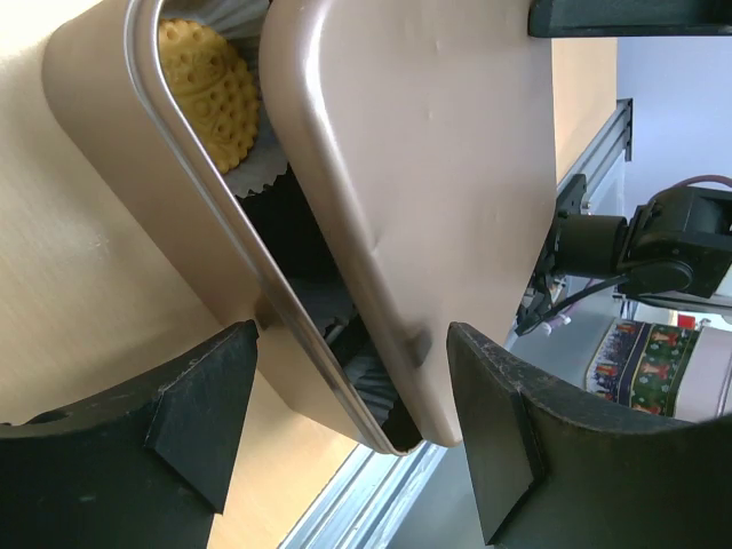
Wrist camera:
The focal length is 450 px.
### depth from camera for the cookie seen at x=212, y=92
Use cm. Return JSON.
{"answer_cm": 14}

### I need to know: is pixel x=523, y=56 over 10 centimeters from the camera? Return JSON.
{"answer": true}

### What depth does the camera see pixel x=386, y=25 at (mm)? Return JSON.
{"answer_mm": 114}

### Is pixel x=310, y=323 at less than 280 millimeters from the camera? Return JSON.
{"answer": true}

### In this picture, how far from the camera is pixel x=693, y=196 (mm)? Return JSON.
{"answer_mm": 368}

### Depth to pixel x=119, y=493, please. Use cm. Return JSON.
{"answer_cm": 7}

